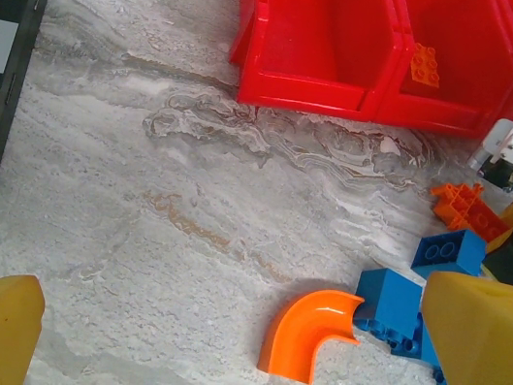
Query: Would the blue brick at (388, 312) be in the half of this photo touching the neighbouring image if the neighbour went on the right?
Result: yes
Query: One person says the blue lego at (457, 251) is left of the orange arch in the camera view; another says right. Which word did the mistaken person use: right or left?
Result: left
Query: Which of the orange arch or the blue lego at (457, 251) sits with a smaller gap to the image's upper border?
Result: the blue lego
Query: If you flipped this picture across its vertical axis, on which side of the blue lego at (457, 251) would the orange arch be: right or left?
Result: right
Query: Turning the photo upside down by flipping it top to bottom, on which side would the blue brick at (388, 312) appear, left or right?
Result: right
